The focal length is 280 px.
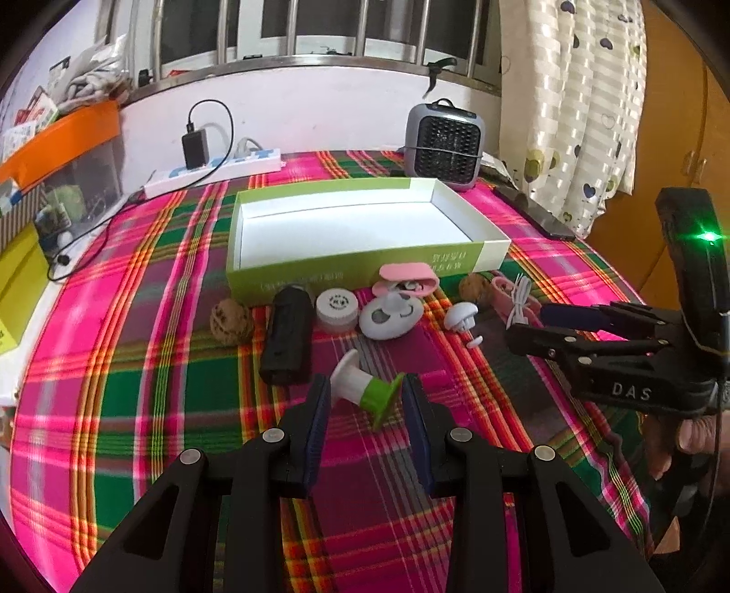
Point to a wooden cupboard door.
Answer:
[675, 136]

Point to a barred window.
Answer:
(319,27)

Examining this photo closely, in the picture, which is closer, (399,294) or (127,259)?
(399,294)

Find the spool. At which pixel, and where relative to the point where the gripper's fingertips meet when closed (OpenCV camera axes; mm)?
[367,394], offset (1, 6, -2)

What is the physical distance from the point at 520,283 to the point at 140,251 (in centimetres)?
38.4

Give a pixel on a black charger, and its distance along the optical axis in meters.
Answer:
[195, 148], 0.353 meters

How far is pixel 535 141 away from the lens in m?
0.40

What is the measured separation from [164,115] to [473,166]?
588 mm

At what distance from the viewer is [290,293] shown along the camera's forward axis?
176 mm

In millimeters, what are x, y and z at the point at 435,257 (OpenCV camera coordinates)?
(55, -41, 214)

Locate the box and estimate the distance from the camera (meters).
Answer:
(365, 269), 0.201 meters

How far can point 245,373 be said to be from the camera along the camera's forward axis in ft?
0.52

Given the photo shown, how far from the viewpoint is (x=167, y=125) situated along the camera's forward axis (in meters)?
0.36

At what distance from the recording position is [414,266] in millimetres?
208

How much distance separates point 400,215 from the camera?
0.31 meters

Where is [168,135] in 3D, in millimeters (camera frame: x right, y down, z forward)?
(-397, -353, 379)

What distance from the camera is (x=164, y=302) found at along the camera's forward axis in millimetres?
192

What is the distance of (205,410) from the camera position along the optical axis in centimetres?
13.7

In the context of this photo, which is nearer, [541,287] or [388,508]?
[388,508]

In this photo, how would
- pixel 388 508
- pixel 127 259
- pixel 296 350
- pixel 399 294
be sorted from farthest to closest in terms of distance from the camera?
1. pixel 127 259
2. pixel 399 294
3. pixel 296 350
4. pixel 388 508

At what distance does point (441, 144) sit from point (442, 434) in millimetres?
393

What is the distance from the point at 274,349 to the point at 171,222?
0.902ft

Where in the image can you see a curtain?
[570,114]
